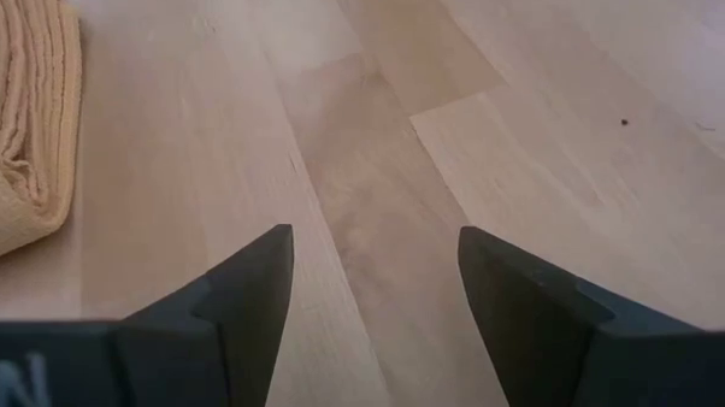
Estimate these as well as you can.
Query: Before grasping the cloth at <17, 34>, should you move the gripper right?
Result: no
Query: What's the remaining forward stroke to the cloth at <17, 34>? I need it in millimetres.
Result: 95 mm
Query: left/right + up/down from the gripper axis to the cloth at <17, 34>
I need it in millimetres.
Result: left: 161 mm, up: 62 mm
